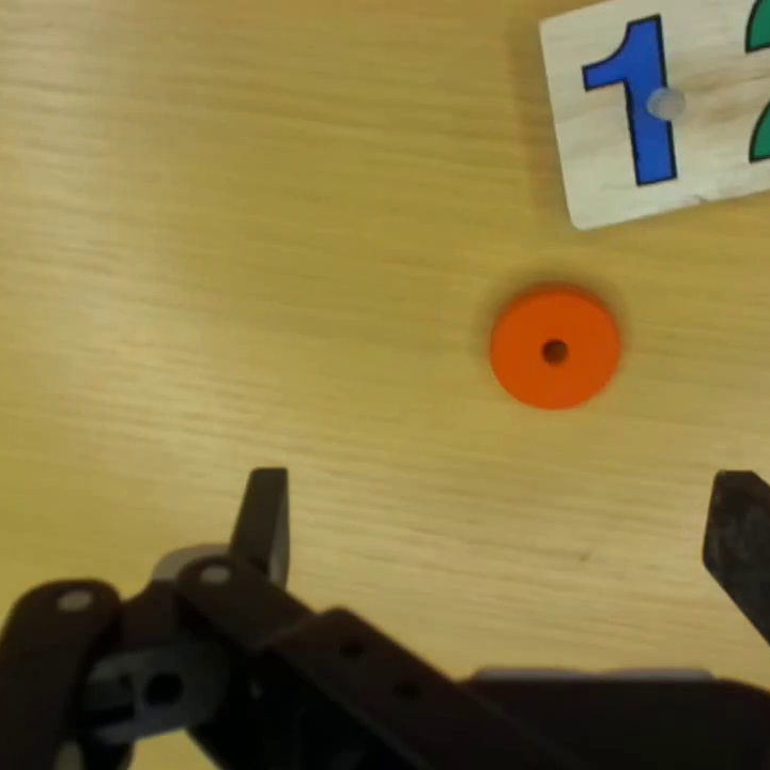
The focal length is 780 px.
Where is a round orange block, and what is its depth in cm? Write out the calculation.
Pixel: (556, 340)
Opposite edges: (490, 348), (619, 348)
Size in pixels = 619 - 490 = 129 px
Actual size ~ 3.7 cm
Distance = focal length * actual size / size in pixels = 780 * 3.7 / 129 = 22.4 cm
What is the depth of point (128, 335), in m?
0.258
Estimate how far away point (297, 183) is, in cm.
22.9
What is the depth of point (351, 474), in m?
0.264
